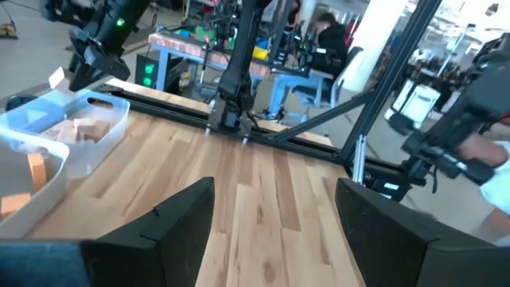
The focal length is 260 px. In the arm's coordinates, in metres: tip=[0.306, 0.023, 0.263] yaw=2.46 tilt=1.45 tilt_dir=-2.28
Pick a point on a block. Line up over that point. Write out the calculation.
Block: pixel (14, 202)
Spot straight below the gripper: below the image
Gap right in the image ≈ -0.277 m
Gap up in the image ≈ 0.175 m
Image right, in the arm's axes = (cos(yaw), sin(yaw)) = (cos(2.46), sin(2.46)) = (-0.777, 0.630)
Image up, in the arm's axes = (-sin(yaw), cos(yaw)) = (-0.630, -0.777)
Move = gap right × image right + gap up × image up = -0.277 × (-0.777, 0.630) + 0.175 × (-0.630, -0.777) = (0.105, -0.310) m
Goal = tip + move = (0.306, 0.023) + (0.105, -0.310) = (0.411, -0.287) m
Distance to move = √(0.105² + (-0.310)²) = 0.327 m
Lined up before moving (within 0.02 m)? 0.327 ≥ 0.02, so no
